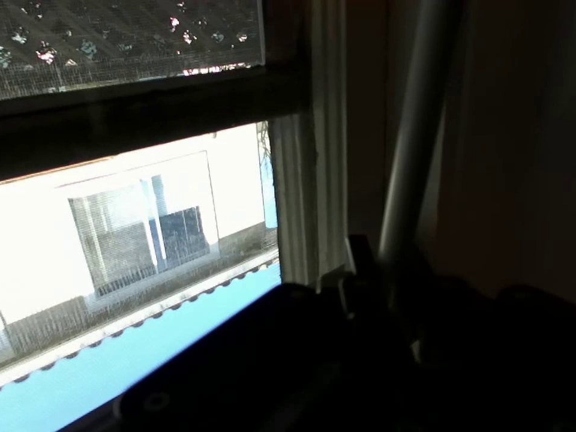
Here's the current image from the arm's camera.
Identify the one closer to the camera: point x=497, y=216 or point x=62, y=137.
point x=62, y=137

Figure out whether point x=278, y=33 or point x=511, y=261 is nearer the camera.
point x=278, y=33

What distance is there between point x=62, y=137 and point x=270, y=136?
0.151m

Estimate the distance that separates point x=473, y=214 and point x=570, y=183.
0.068m

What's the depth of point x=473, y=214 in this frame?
0.306m

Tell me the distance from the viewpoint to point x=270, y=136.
0.318m

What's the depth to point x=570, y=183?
0.299m

